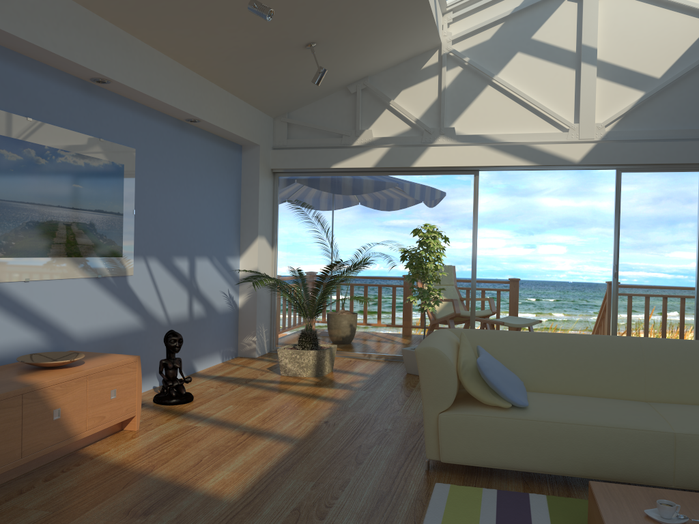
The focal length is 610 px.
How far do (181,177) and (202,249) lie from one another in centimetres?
72

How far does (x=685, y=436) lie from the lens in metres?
2.77

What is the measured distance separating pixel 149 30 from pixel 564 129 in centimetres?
389

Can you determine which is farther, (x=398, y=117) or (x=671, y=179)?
(x=398, y=117)

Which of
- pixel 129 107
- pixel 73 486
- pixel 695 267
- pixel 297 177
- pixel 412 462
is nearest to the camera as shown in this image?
pixel 73 486

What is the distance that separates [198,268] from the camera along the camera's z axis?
17.9 ft

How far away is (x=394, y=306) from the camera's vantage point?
633 cm

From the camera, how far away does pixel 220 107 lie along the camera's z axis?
536 cm

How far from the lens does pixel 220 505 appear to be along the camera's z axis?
2.65 metres

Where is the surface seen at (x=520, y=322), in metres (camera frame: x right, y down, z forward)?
(1.86, 0.66, 6.60)

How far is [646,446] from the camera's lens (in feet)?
9.18

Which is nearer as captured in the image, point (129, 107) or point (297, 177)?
point (129, 107)

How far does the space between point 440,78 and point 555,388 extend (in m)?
3.73

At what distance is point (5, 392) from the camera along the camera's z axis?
2709mm

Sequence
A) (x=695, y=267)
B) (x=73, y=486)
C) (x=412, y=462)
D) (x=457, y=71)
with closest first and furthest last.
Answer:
(x=73, y=486), (x=412, y=462), (x=695, y=267), (x=457, y=71)

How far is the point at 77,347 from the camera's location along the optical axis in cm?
394

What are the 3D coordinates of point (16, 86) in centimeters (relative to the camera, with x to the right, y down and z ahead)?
(-187, -98, 339)

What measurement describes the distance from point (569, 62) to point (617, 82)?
1.60 feet

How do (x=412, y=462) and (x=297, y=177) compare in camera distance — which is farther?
(x=297, y=177)

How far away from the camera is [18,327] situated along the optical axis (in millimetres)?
3456

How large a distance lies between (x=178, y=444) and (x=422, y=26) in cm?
416

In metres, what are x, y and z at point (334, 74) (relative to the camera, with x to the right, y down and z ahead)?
(-0.14, -1.85, 5.96)

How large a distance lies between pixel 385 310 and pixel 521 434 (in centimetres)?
347
